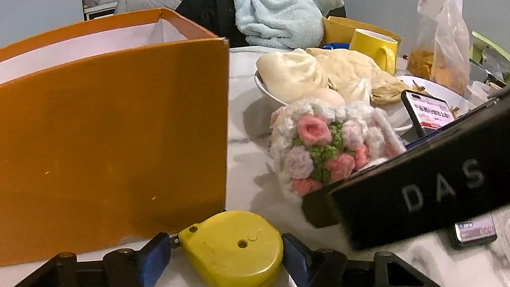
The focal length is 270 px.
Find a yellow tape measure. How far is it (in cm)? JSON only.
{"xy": [234, 258], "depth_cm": 13.1}
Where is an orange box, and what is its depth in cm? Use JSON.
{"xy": [82, 149], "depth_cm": 11.1}
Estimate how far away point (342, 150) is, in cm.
14.0
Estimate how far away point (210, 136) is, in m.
0.13
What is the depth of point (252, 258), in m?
0.13
